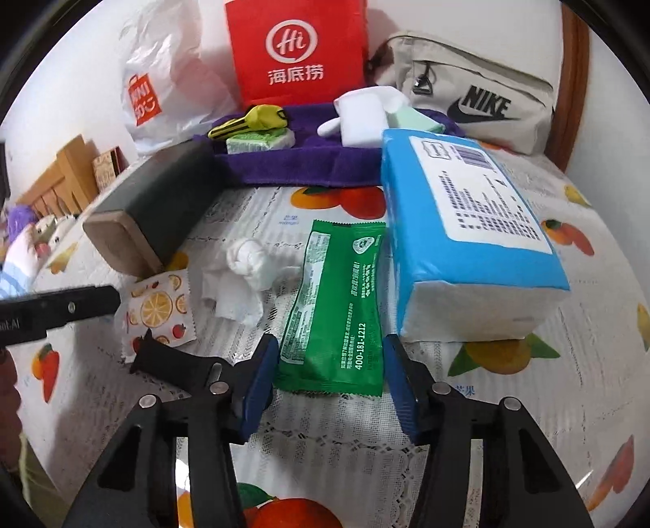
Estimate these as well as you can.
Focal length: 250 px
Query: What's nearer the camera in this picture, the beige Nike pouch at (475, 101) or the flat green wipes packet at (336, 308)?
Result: the flat green wipes packet
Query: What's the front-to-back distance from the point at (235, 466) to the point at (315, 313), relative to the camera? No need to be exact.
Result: approximately 2 in
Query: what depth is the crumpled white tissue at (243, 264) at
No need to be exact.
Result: approximately 5 in
